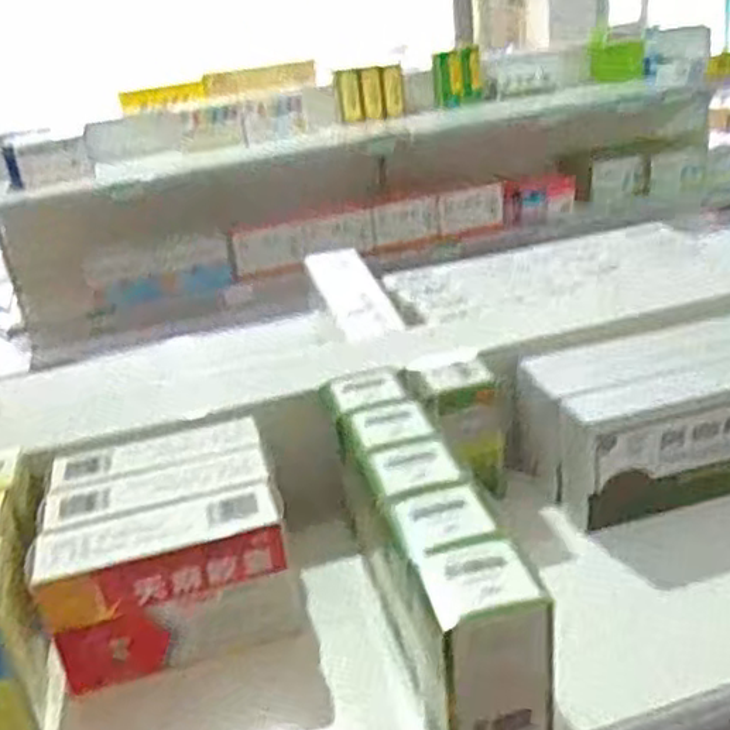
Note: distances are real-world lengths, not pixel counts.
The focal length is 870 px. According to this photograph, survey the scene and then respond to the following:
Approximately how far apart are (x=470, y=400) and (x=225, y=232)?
4.246 ft

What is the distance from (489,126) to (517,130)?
2.52 inches

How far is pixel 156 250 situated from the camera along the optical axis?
1724 mm

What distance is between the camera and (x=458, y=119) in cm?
197.4

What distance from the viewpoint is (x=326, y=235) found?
70.52 inches

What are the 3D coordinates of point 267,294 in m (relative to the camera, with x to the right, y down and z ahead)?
(-0.203, -0.147, 1.819)

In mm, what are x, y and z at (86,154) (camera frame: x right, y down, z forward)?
(-556, -420, 1753)

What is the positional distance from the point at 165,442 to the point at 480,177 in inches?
62.57

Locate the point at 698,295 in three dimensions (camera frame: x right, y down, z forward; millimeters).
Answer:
(257, -53, 673)

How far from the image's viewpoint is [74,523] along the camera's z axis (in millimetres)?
478

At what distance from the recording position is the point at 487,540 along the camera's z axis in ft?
1.332

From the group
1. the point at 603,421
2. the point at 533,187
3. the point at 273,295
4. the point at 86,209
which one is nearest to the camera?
the point at 603,421

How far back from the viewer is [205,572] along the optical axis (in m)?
0.464

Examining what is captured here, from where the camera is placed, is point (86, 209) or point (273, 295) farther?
point (273, 295)

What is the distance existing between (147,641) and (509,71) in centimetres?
183.4

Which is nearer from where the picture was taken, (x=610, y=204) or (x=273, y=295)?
(x=273, y=295)

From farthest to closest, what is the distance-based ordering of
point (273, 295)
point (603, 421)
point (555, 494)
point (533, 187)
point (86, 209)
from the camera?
point (533, 187)
point (273, 295)
point (86, 209)
point (555, 494)
point (603, 421)

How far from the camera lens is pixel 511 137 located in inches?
77.65

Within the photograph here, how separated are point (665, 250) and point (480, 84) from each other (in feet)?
4.656

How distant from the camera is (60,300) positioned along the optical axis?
5.599 feet

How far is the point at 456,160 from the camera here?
2.009 meters

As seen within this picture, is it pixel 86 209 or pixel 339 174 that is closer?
pixel 86 209

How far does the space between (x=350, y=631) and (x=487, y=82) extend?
68.60 inches
